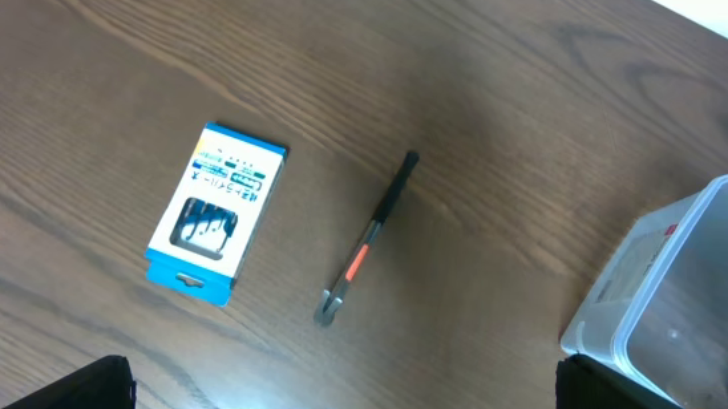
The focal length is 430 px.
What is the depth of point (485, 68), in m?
0.454
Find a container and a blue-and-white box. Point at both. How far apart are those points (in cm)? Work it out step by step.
Container: at (671, 316), depth ~ 40.6 cm
Blue-and-white box: at (199, 246), depth ~ 37.5 cm
Offset across the image ~ 44.2 cm
Depth offset = 40.6 - 37.5 = 3.1 cm
Total distance = sqrt(offset across the image**2 + depth offset**2) = sqrt(44.2**2 + 3.1**2) = 44.3 cm
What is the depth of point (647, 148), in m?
0.446
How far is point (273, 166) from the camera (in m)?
0.390
